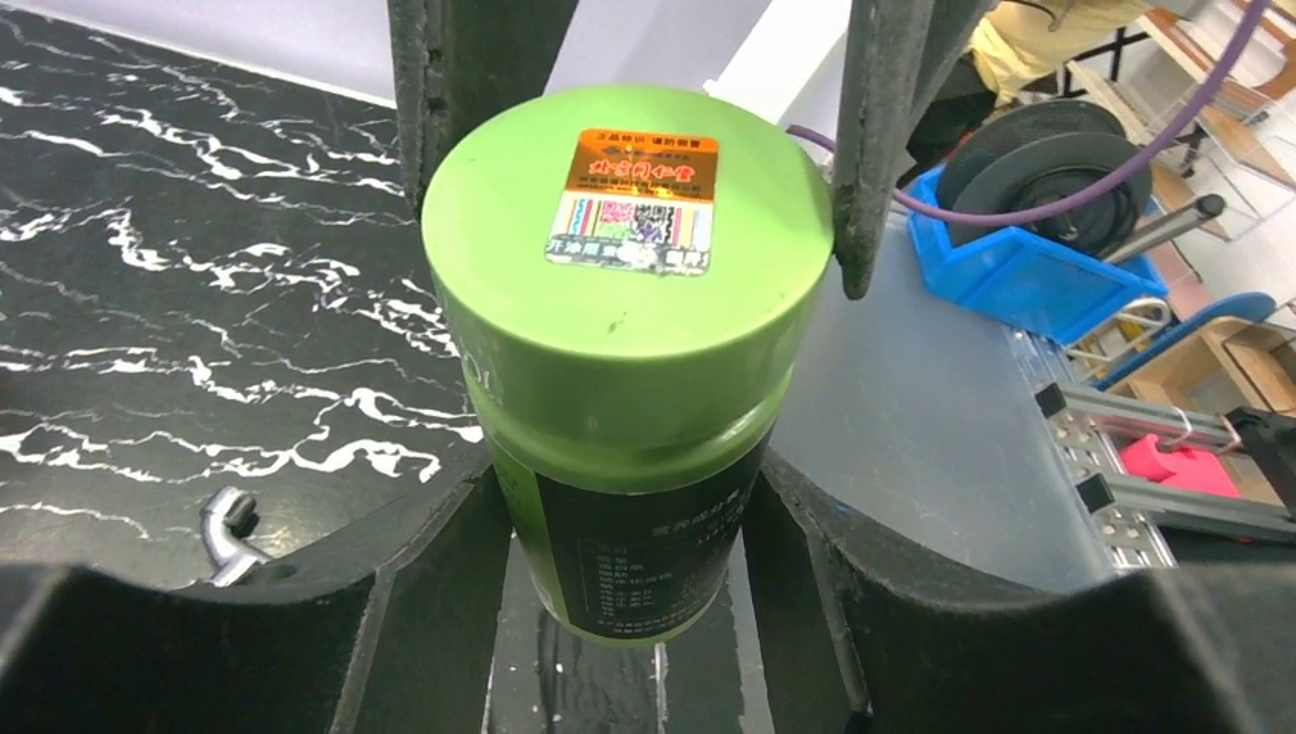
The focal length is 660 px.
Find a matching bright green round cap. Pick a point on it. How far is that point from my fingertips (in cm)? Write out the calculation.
Where the fingertips would meet: at (625, 452), depth: about 14.9 cm
Matching bright green round cap: at (618, 358), depth: about 6.6 cm
Forward = object depth - fingertip depth = 6.6 - 14.9 = -8.3 cm
Right of the fingertips: about 0.1 cm
Down from the fingertips: about -1.9 cm
Total distance = sqrt(forward^2 + right^2 + down^2) = sqrt((-8.3)^2 + 0.1^2 + (-1.9)^2) = 8.5 cm
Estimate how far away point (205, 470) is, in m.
0.38
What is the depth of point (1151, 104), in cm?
225.6
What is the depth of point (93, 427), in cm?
37.6
